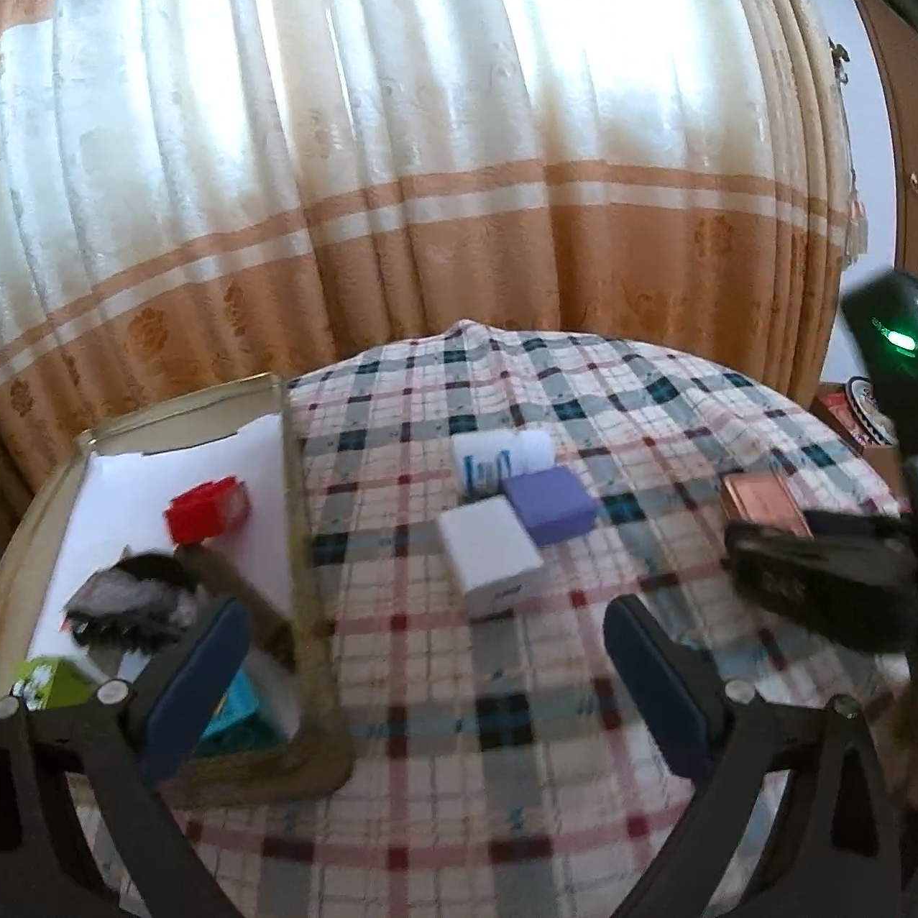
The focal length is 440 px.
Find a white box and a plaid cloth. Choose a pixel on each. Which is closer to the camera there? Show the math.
White box: pixel (492, 553), depth ≈ 18.8 cm
Plaid cloth: pixel (511, 786), depth ≈ 12.5 cm
Comparison: 12.5 < 18.8
Closer: plaid cloth
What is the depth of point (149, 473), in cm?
30.0
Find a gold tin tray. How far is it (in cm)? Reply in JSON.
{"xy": [315, 760], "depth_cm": 11.2}
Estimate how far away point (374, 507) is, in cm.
26.1
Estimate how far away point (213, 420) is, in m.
0.33
